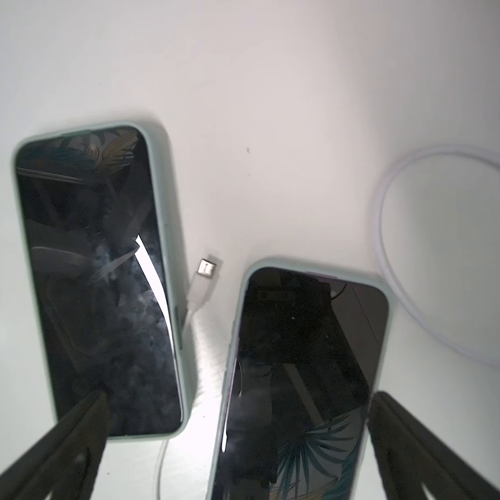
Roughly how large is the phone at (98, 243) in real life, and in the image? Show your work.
Actual span ≈ 14.7 cm
Edge pixels: (82, 129), (126, 436)
Span in the image = √((126 - 82)² + (436 - 129)²) = 310 px
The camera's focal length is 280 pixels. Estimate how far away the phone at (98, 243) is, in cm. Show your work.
Depth = focal length · actual span / span in the image = 280 · 14.7 / 310 = 13.3 cm
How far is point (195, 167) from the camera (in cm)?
14.4
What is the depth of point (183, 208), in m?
0.146
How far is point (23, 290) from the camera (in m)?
0.152
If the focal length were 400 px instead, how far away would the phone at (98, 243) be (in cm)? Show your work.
Depth = focal length · actual span / span in the image = 400 · 14.7 / 310 = 19.0 cm
